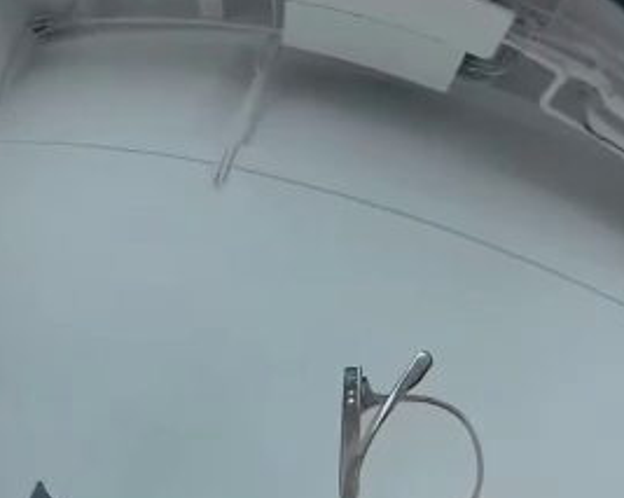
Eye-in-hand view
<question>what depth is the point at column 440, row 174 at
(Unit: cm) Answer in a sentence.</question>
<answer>From the lens, the point at column 440, row 174 is about 168.7 cm away.</answer>
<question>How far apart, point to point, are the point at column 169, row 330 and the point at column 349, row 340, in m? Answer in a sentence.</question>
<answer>As the crow flies, the point at column 169, row 330 to the point at column 349, row 340 is 0.670 m.</answer>
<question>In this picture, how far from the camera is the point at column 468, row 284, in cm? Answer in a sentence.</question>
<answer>The camera is separated from the point at column 468, row 284 by 140.1 cm.</answer>
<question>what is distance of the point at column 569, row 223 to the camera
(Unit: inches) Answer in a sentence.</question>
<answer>Looking through the camera, the point at column 569, row 223 is about 64.1 in away.</answer>
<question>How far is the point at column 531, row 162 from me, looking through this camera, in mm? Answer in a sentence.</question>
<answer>Relative to the camera, the point at column 531, row 162 sits at a depth of 1808 mm.</answer>
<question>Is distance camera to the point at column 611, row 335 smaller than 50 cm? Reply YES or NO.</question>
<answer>NO</answer>
